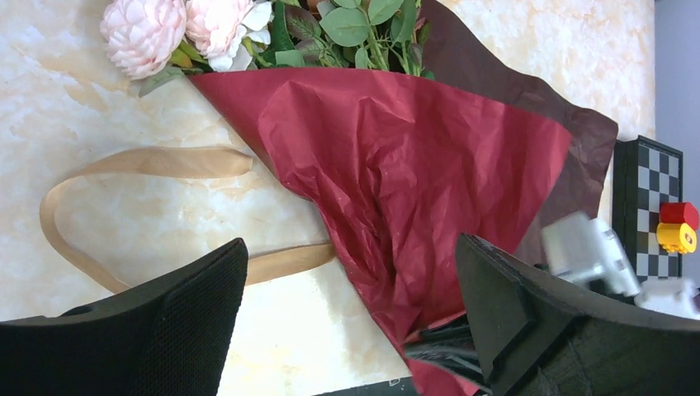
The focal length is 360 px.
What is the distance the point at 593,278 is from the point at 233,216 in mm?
261

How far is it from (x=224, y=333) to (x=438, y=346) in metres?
0.20

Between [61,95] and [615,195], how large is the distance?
2.440 ft

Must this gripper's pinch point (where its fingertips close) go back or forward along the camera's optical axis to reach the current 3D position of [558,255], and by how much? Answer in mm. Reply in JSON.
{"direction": "forward", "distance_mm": 47}

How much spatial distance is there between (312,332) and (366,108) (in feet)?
0.69

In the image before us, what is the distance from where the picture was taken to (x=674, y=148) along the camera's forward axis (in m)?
0.64

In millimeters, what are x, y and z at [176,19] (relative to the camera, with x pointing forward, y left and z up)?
(236, 120, 120)

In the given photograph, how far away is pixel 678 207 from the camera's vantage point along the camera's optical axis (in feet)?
1.94

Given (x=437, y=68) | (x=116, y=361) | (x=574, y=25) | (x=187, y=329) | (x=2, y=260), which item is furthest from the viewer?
(x=574, y=25)

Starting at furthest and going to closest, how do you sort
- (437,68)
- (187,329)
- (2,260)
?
1. (437,68)
2. (2,260)
3. (187,329)

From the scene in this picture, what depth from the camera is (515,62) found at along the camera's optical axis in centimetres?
49.4

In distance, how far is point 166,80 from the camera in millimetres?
283

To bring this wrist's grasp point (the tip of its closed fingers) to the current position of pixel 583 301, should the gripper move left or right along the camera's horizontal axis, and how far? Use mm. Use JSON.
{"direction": "right", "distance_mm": 51}

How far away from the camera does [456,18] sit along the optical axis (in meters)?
0.44

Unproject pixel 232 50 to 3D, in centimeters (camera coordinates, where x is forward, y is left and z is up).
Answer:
(25.7, 9.0, 10.7)

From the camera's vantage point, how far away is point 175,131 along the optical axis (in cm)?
28.7

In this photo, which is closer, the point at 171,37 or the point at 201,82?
the point at 171,37

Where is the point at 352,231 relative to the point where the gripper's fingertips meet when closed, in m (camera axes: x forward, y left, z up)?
(0.179, 0.003, -0.011)

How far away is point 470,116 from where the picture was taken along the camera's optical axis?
260 mm

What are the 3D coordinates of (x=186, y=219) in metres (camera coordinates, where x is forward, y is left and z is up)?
(0.289, 0.137, -0.018)

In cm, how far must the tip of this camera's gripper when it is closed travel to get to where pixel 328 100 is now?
15.1

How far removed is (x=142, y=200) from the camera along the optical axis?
0.900 ft

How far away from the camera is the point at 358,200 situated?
316mm

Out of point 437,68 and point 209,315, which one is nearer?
point 209,315

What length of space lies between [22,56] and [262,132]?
168mm

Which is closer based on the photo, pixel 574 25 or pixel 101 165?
pixel 101 165

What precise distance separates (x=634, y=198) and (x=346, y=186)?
1.752ft
